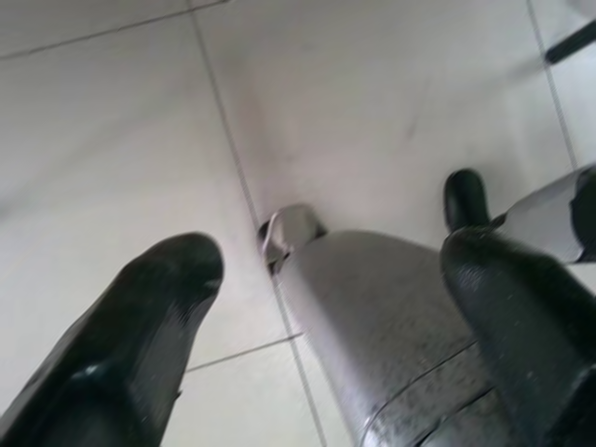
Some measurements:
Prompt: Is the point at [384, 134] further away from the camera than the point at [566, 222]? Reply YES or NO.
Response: YES.

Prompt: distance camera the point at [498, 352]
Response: 0.077 m.

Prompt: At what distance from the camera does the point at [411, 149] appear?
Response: 0.631 m.

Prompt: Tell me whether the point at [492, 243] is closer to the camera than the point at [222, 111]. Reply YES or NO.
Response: YES.

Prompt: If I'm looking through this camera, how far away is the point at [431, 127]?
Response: 0.633 m.

